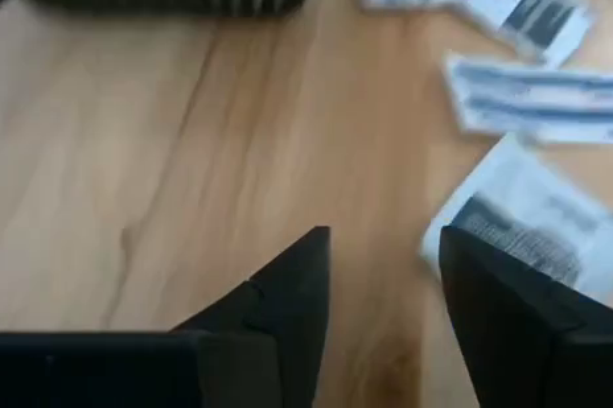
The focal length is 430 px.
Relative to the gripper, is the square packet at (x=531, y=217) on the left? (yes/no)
no

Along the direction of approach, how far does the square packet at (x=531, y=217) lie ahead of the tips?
2.0 centimeters

